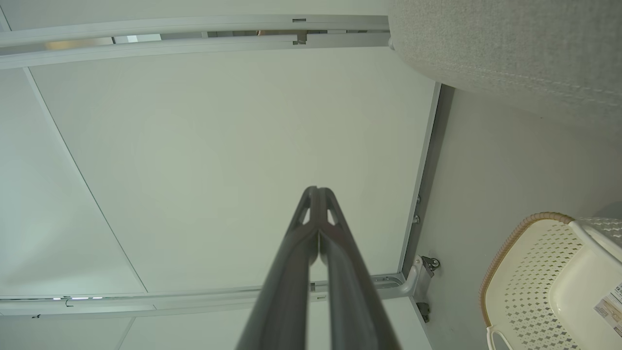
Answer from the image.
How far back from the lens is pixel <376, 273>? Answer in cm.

110.0

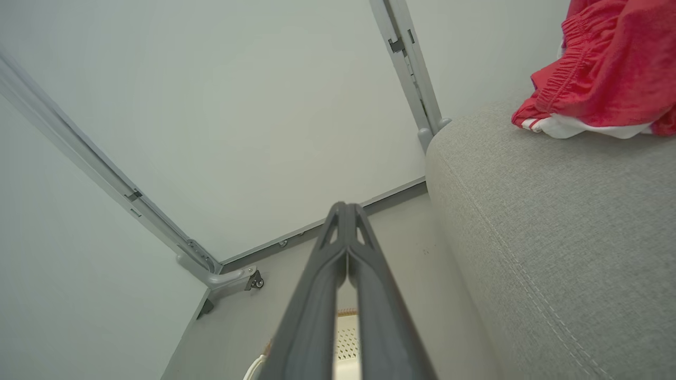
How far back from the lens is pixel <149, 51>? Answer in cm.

69.2

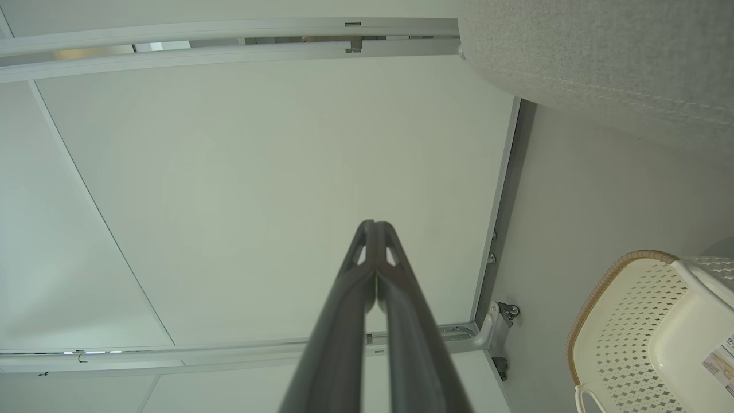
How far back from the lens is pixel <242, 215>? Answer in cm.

83.3

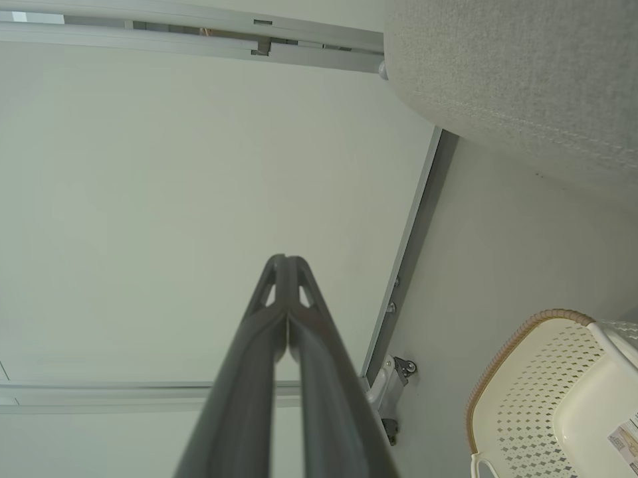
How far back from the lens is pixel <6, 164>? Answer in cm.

62.2

